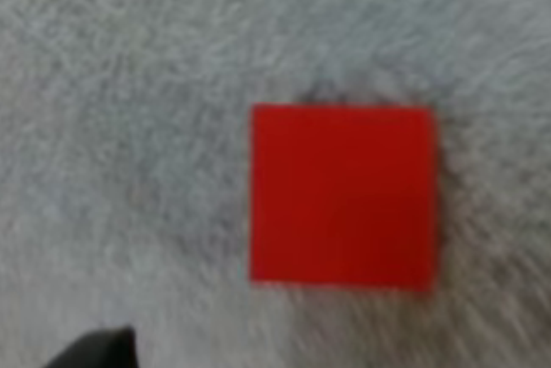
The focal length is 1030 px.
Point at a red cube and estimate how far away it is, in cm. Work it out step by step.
Position in the image: (343, 194)
Endpoints: (251, 196), (438, 196)
Size in the image = 438 - 251 = 187 px
Physical size: about 4.1 cm
Depth = focal length * physical size / size in the image = 1030 * 4.1 / 187 = 22.6 cm
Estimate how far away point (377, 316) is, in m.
0.257
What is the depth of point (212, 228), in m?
0.265
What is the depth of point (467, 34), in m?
0.258
